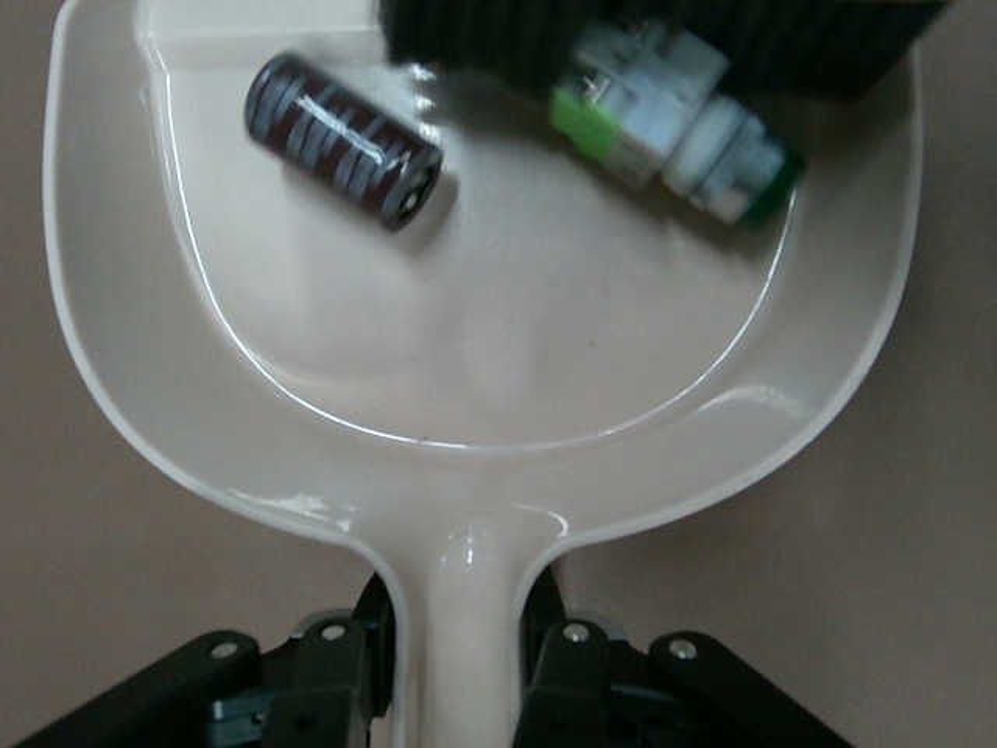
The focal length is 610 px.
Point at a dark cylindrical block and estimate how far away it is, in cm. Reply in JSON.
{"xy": [302, 116], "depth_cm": 17.5}
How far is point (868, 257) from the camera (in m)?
0.161
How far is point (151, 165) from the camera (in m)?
0.191
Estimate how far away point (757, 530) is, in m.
0.201
